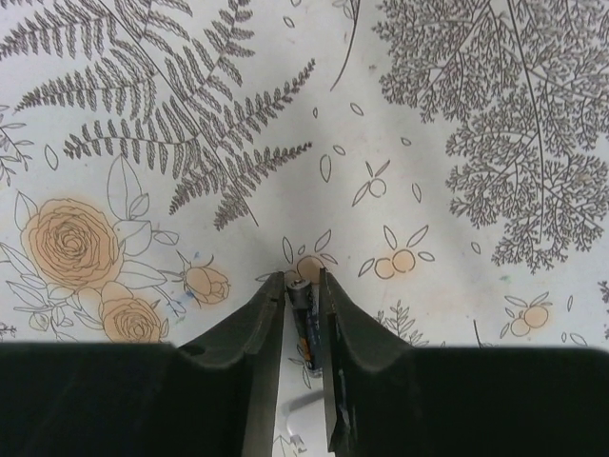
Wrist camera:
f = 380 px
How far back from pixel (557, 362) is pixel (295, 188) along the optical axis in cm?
10.9cm

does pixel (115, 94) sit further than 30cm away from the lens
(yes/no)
no

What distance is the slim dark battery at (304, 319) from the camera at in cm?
15.3cm

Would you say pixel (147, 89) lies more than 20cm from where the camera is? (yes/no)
no

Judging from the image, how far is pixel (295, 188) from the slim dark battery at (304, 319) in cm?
5.3cm

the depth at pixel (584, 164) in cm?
13.5cm

